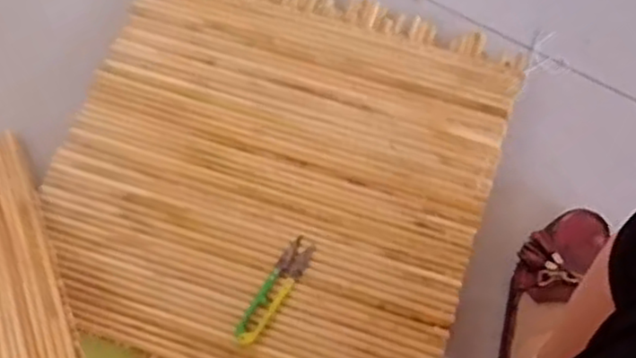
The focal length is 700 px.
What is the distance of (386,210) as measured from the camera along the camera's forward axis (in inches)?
29.07

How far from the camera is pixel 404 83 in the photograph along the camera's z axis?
2.535 ft

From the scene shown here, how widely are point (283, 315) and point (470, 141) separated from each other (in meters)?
0.27

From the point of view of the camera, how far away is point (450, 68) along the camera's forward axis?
0.78 metres

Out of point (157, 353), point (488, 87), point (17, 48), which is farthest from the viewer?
point (17, 48)

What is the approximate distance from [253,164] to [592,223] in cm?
35.7

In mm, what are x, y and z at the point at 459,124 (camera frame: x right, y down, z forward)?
(153, -59, 763)

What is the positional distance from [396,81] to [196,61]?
223 millimetres

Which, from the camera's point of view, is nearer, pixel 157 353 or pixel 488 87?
pixel 157 353

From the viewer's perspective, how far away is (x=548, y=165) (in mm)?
803

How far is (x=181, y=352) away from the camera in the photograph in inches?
27.27

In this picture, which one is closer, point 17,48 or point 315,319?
point 315,319

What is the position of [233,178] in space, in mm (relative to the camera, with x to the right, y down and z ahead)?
(-90, -1, 747)

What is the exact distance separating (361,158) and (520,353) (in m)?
0.25

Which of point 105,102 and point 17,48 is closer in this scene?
point 105,102

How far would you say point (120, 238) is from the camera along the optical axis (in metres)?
0.73

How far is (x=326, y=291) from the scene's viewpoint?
71.0cm

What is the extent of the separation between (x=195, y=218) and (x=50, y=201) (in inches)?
5.90

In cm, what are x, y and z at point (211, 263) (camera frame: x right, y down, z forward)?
(-11.0, 8.6, 72.2)

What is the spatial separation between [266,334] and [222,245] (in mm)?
102

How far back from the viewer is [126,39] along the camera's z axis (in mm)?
783

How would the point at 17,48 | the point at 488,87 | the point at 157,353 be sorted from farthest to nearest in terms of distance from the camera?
1. the point at 17,48
2. the point at 488,87
3. the point at 157,353

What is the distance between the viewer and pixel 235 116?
76.7 centimetres
